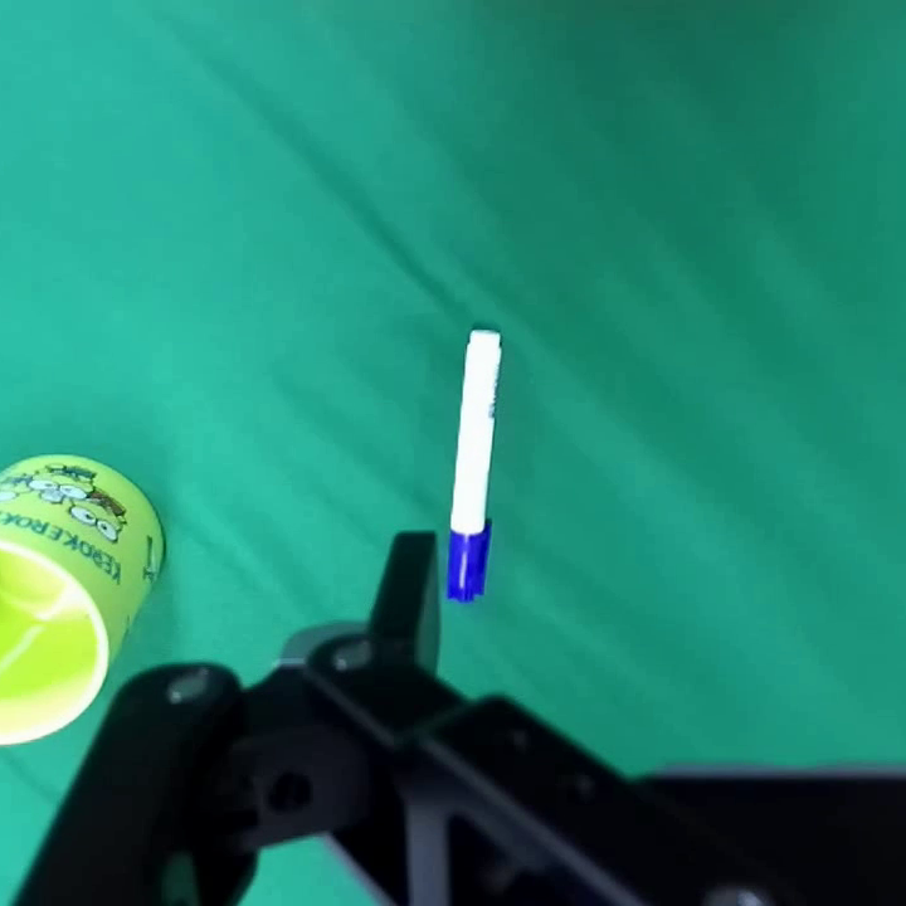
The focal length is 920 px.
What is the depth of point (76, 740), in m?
0.46
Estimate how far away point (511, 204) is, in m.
0.40
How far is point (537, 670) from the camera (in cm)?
48.1
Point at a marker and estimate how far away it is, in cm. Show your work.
Location: (483, 354)
Endpoints: (465, 602), (481, 330)
Size in the image = sqrt((481 - 465)^2 + (602 - 330)^2) = 272 px
Actual size: about 13.1 cm
Distance = focal length * actual size / size in the image = 920 * 13.1 / 272 = 44.3 cm
